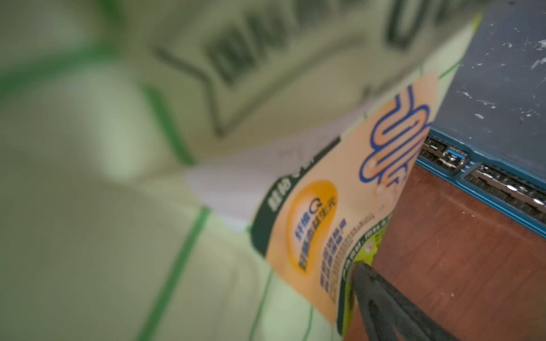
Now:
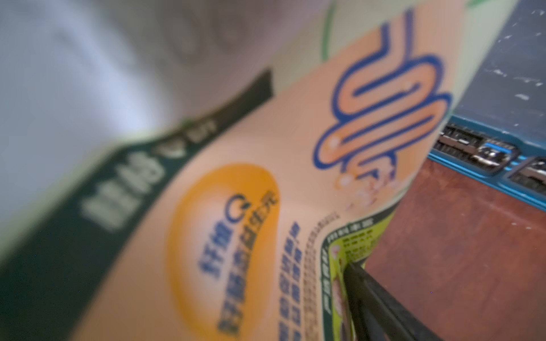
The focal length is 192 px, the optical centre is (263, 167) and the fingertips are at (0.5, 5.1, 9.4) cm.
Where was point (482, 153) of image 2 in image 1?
[446, 157]
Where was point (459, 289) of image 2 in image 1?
[416, 256]
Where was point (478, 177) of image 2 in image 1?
[443, 176]
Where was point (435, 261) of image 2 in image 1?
[402, 237]
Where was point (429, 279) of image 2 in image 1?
[396, 249]
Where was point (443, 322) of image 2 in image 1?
[402, 278]
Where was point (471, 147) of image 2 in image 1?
[439, 152]
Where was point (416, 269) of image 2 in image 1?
[388, 242]
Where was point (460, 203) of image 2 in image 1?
[427, 195]
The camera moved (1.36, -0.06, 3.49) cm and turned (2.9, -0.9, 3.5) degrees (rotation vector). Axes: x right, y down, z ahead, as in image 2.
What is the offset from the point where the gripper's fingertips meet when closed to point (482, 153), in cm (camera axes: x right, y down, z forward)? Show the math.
In image 1: (446, 157)
Lens distortion: small
Without the rotation = (446, 157) rotated by (-2.9, 0.9, -3.5) degrees = (451, 155)
Shift in x = 451 - 482 = -31 px
Pixels from centre = 451 - 263 = 188 px
Depth = (focal length · move right - pixels from centre · move ahead) / shift = (192 · 1.36 - 188 · 3.49) / (-31) = (261.12 - 656.12) / (-31) = -395 / (-31) = 12.7 cm
Right of the camera = (x - centre x) · depth / focal length = (482 - 263) · 12.7 / 192 = 14.5 cm
Down from the camera = (y - centre y) · depth / focal length = (153 - 167) · 12.7 / 192 = -0.9 cm
From the fingertips = (right, down, depth) - fingertips = (14.5, -0.9, 12.7) - (0.5, 5.1, 9.4) = (14.0, -6.0, 3.3) cm
Is that point where the fingertips would close? no
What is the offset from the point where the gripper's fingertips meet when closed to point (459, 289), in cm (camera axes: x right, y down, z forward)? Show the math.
In image 1: (416, 256)
Lens distortion: small
Without the rotation = (416, 256) rotated by (-2.9, 0.9, -3.5) degrees = (430, 259)
Shift in y = 259 - 289 = -30 px
Pixels from centre = 259 - 167 = 92 px
Depth = (focal length · move down - pixels from centre · move ahead) / shift = (192 · (-0.06) - 92 · 3.49) / (-30) = (-11.52 - 321.08) / (-30) = -332.6 / (-30) = 11.1 cm
Right of the camera ≈ 11.4 cm
Down from the camera ≈ 6.6 cm
From the fingertips = (right, down, depth) - fingertips = (11.4, 6.6, 11.1) - (0.5, 5.1, 9.4) = (10.9, 1.5, 1.7) cm
Is that point where the fingertips would close? no
